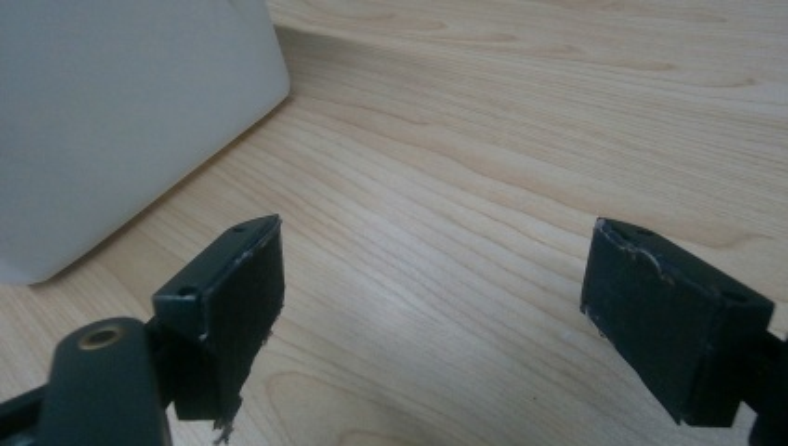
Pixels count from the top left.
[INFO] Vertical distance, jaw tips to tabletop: 0.031 metres
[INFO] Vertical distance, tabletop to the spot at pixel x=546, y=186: 0.000 metres
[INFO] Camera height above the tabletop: 0.121 metres
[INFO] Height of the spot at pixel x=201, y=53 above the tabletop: 0.049 metres
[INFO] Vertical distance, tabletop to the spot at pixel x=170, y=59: 0.053 metres
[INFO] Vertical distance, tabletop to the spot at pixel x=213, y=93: 0.031 metres
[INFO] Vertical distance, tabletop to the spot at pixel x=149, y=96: 0.045 metres
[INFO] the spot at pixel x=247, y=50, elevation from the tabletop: 0.039 metres
